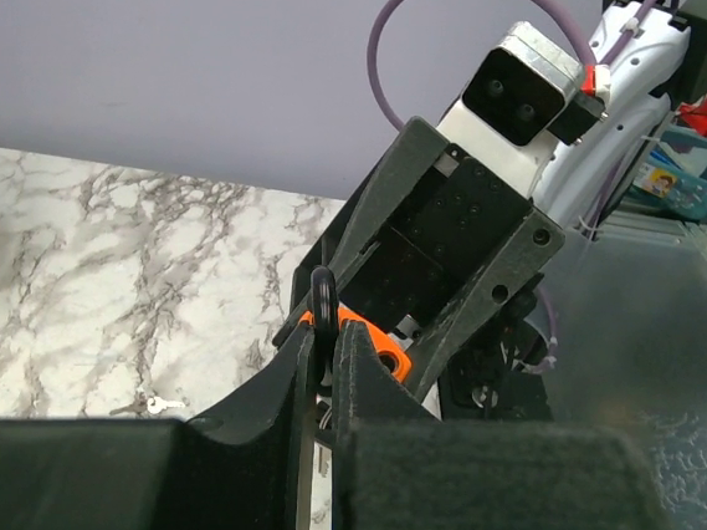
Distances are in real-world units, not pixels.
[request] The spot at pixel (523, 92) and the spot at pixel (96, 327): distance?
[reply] 49.1 cm.
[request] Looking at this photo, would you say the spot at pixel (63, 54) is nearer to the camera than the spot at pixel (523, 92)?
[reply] No.
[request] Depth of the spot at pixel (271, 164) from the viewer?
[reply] 79.2 cm.
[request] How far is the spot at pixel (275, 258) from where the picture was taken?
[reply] 65.3 cm.
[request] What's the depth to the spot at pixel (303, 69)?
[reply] 69.1 cm.
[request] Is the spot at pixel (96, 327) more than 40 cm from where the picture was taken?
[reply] Yes.
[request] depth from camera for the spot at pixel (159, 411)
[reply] 46.7 cm.
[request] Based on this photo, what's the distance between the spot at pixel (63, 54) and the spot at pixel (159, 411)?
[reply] 53.3 cm.
